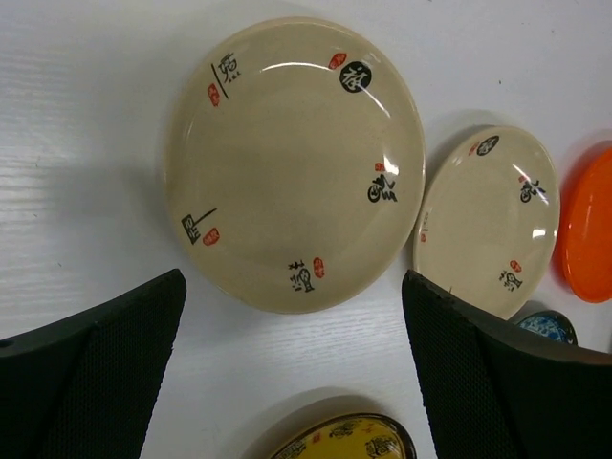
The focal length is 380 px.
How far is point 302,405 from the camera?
0.24 meters

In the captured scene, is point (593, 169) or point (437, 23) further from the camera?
point (593, 169)

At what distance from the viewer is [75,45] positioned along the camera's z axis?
0.508 feet

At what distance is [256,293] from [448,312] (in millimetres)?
125

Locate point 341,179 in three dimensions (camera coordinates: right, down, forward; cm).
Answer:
(2.1, -3.2, 22.2)

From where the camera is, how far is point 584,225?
33.8cm

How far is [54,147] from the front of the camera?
0.16 meters

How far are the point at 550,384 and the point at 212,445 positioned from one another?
211 millimetres

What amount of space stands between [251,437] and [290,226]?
133mm

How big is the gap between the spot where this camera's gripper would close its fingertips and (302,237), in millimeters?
69

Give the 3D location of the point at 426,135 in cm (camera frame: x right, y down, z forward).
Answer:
(7.8, -6.4, 24.5)

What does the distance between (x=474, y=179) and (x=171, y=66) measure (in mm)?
211

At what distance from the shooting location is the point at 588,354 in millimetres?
68

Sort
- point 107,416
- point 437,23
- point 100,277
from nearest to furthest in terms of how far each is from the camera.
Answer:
point 107,416, point 100,277, point 437,23

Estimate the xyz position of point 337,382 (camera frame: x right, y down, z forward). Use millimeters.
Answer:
(21, 100, 251)

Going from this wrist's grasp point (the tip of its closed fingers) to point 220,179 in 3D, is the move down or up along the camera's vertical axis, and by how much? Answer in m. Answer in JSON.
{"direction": "up", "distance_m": 0.044}

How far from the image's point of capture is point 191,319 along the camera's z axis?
7.81 inches

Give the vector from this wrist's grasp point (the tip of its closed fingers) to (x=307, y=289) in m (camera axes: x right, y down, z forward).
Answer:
(0.007, 0.016, 0.068)

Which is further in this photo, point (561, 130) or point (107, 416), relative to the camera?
point (561, 130)

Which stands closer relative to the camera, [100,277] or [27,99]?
[27,99]

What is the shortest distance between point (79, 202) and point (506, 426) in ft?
0.58

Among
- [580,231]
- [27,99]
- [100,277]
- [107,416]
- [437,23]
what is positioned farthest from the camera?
[580,231]

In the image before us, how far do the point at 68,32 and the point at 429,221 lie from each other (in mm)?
224

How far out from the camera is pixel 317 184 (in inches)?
8.46

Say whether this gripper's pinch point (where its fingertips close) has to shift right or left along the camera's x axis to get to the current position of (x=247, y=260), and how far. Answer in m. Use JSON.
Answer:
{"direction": "left", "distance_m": 0.026}

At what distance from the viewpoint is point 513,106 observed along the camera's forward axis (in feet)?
0.91

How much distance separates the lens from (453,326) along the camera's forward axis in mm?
94
